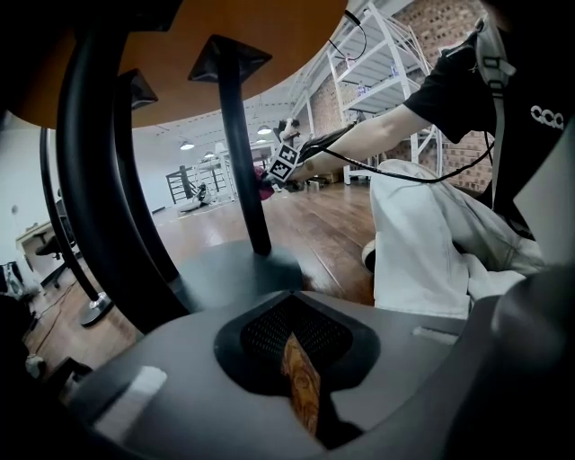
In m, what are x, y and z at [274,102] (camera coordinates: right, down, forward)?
(-0.518, -4.033, 3.539)

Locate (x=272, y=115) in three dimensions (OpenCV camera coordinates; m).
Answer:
(-0.584, -3.664, 3.764)

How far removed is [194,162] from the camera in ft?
12.048

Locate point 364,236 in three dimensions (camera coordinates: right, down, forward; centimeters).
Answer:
(30.9, 4.6, 52.6)

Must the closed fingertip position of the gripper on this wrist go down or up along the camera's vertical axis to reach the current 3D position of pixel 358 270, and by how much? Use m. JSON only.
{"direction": "down", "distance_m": 0.079}

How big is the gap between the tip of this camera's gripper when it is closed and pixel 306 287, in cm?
26.1

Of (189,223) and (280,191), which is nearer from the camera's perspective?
(189,223)

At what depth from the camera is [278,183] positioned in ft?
1.419

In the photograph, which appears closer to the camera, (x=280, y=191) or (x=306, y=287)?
(x=306, y=287)

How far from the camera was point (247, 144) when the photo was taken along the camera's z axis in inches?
15.49

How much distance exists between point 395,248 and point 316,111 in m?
4.042

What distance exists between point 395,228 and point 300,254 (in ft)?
1.041

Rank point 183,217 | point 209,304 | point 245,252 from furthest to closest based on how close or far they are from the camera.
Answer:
point 183,217
point 245,252
point 209,304

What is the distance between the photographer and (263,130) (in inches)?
136.95

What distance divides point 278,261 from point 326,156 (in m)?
0.370

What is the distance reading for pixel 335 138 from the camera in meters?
1.407

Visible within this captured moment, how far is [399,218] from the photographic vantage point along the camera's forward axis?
0.244 m

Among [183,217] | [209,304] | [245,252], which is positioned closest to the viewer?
[209,304]

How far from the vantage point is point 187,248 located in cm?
67.0

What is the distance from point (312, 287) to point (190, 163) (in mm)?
5137

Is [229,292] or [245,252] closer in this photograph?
[229,292]

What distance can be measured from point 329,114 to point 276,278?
349.8 centimetres

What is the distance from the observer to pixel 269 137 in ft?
11.826

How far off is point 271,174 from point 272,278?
0.315 meters

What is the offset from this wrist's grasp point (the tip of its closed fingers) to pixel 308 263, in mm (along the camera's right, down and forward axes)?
(52, 71, 322)

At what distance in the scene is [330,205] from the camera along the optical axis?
3.306 feet

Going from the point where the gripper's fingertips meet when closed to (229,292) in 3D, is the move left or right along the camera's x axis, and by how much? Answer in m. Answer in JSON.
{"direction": "left", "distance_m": 0.183}
